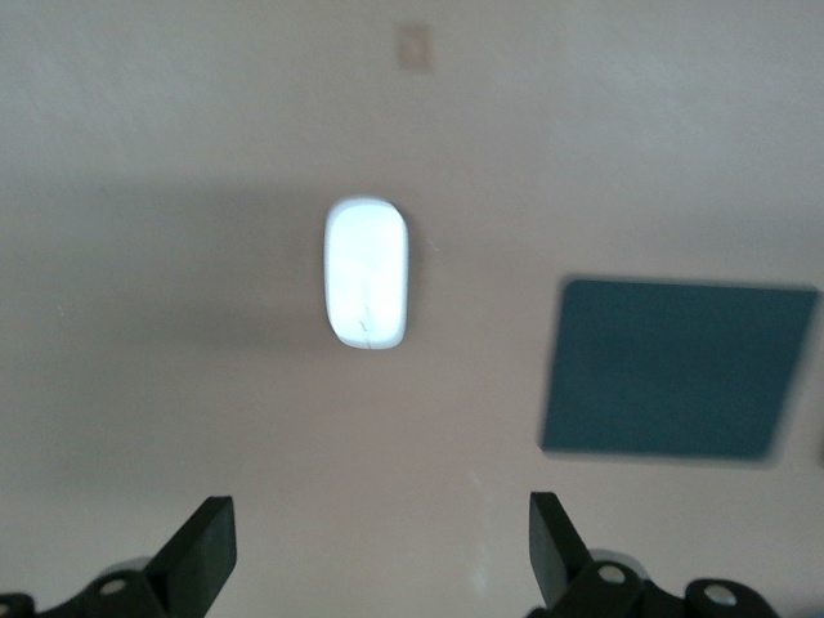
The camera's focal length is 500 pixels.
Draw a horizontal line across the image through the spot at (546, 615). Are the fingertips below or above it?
above
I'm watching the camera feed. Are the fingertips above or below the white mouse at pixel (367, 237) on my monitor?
below
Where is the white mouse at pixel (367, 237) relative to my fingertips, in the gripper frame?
left by 1.0 inches, then up by 4.0 inches, then forward by 8.4 inches
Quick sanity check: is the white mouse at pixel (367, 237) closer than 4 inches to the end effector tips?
no
